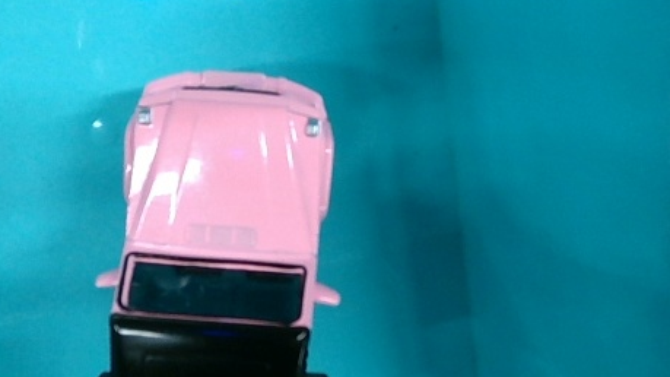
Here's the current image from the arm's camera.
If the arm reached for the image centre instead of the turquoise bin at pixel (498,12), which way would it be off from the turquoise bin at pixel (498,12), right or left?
Left
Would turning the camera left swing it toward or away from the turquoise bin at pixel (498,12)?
Away from
